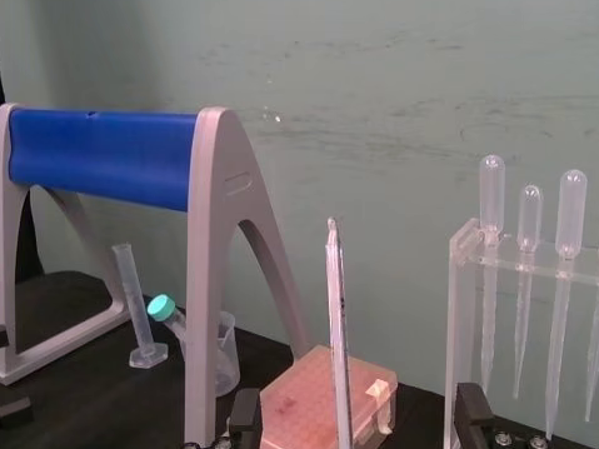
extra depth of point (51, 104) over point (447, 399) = 82.6 centimetres.
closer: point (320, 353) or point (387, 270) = Point (320, 353).
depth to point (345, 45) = 67.6 centimetres.
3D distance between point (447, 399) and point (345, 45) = 49.8 centimetres.
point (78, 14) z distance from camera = 100.6 centimetres.
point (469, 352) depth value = 36.6 centimetres.
